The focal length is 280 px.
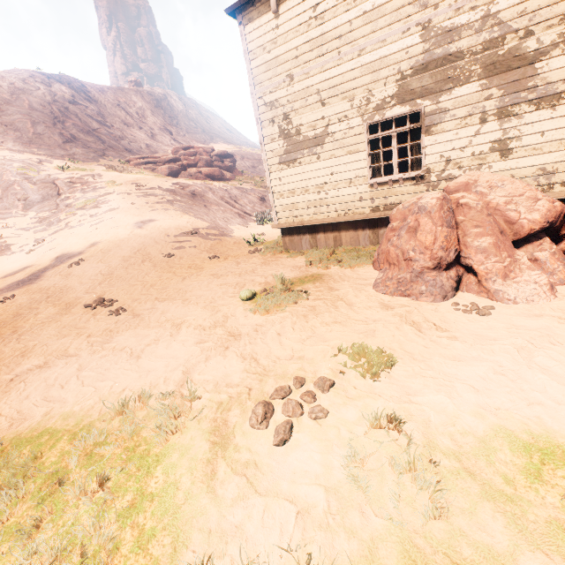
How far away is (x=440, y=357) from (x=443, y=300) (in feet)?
5.15

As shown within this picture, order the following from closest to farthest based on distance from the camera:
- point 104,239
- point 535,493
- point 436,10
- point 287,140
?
point 535,493 → point 436,10 → point 287,140 → point 104,239

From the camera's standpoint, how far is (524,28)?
5.48 m

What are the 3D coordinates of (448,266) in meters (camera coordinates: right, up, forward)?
(2.70, 0.27, 4.59)

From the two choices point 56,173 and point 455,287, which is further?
point 56,173

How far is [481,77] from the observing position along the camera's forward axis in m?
6.00

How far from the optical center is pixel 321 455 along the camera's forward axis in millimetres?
2236

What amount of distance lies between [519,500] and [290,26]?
1007 centimetres

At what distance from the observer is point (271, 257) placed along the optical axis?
983 cm

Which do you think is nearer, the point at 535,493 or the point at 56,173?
the point at 535,493

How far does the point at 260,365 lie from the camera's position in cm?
361

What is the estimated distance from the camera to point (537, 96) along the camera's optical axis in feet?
18.7

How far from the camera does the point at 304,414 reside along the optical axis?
270 cm

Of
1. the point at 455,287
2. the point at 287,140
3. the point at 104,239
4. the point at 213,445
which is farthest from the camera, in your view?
the point at 104,239

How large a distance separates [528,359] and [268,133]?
859cm

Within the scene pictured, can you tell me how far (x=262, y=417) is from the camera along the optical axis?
2.66 m

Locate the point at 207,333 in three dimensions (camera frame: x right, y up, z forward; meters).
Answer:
(-1.29, -0.87, 4.83)

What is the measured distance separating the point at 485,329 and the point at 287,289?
3495 mm

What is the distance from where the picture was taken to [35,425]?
3.23 meters

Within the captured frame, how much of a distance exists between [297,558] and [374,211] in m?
7.80

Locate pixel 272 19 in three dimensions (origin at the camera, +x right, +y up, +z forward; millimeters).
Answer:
(-276, 7151, 7691)

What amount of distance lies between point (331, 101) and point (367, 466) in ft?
27.6

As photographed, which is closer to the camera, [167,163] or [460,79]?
[460,79]
